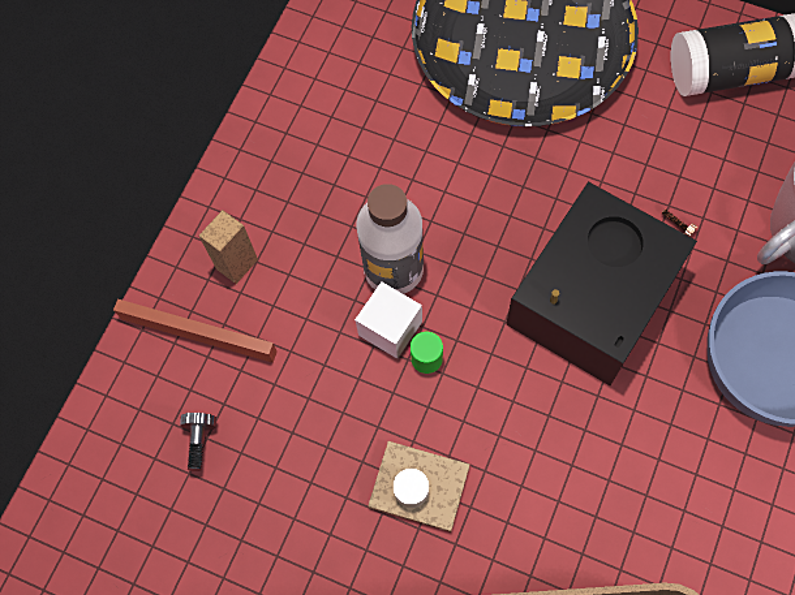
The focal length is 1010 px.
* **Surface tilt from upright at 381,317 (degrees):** 90 degrees
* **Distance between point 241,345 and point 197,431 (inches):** 3 in
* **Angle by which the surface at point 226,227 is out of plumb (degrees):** 90 degrees
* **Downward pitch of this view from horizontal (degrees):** 69 degrees
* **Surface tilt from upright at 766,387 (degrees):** 90 degrees
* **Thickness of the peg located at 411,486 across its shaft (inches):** 1 in
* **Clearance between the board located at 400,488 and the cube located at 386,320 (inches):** 3 in
